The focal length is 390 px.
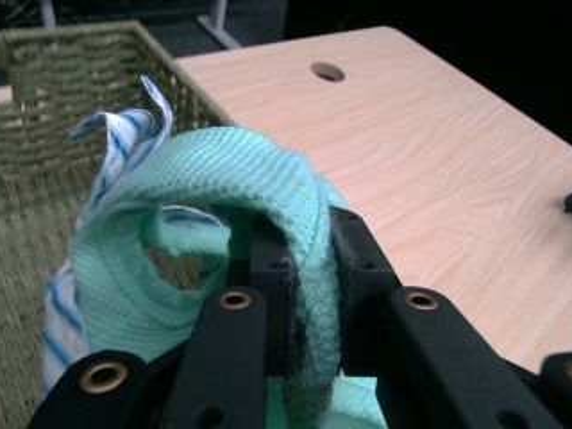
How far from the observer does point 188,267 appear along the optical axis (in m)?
0.282

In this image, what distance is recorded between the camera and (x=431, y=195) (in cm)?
41.9

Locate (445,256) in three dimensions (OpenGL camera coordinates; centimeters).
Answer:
(14.8, -3.9, -36.6)

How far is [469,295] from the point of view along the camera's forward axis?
343 mm

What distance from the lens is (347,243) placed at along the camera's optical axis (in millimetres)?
88

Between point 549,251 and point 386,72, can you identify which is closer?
point 549,251

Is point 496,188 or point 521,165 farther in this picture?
point 521,165

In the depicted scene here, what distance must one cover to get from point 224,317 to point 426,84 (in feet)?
1.978

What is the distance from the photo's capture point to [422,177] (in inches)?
17.17

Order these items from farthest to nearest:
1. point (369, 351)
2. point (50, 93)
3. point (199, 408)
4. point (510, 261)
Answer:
point (510, 261) > point (50, 93) > point (369, 351) > point (199, 408)

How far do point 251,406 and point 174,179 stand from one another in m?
0.062

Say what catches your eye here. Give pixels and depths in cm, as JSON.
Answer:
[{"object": "mint green knitted cloth", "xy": [233, 190], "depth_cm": 9.2}]

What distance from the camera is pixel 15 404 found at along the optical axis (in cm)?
20.1

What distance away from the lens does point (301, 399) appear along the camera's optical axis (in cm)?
8.9

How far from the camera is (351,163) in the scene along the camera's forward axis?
1.373 ft

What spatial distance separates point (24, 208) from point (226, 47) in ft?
5.733

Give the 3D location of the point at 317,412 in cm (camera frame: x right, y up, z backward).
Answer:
(0.7, -4.6, -9.0)

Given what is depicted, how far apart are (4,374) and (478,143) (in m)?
0.541
